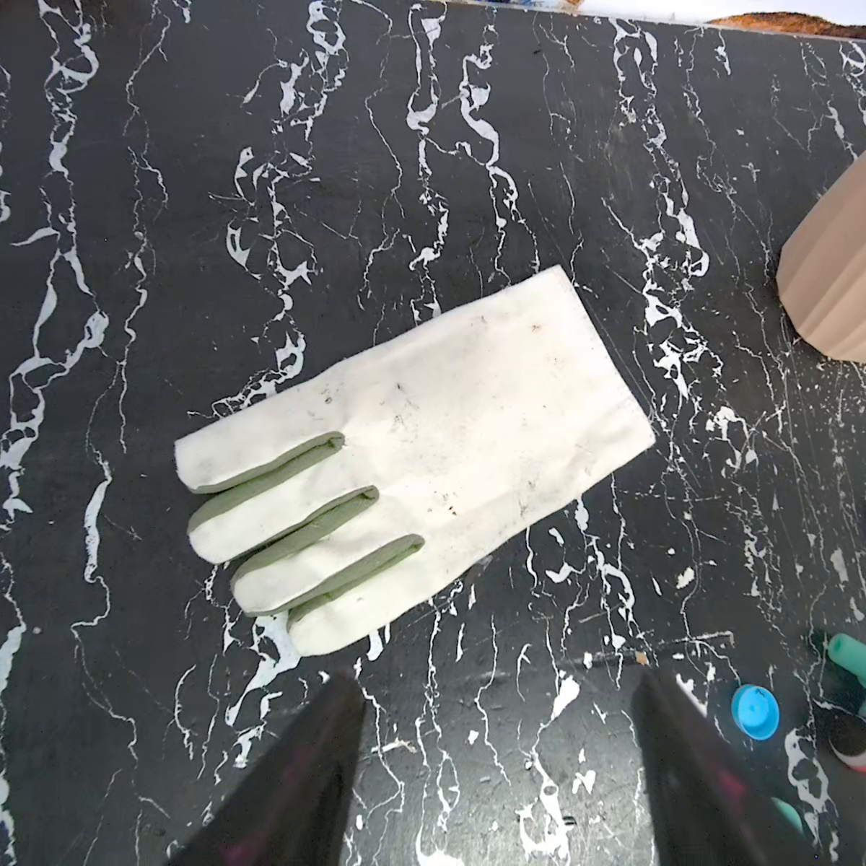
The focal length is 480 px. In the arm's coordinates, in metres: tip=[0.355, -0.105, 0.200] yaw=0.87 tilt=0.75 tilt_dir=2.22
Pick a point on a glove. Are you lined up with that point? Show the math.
Glove: at (427, 450)
Going straight down, the gripper lands at: (440, 608)
Gap right in the image ≈ -0.010 m
Gap up in the image ≈ 0.082 m
Image right, in the arm's axes = (cos(yaw), sin(yaw)) = (cos(0.87), sin(0.87)) = (0.645, 0.764)
Image up, in the arm's axes = (-sin(yaw), cos(yaw)) = (-0.764, 0.645)
Move = gap right × image right + gap up × image up = -0.010 × (0.645, 0.764) + 0.082 × (-0.764, 0.645) = (-0.069, 0.045) m
New position = tip + move = (0.355, -0.105) + (-0.069, 0.045) = (0.286, -0.060) m
Length of the move = √((-0.069)² + 0.045²) = 0.082 m
Lined up (within 0.02 m)? 0.082 ≥ 0.02, so no
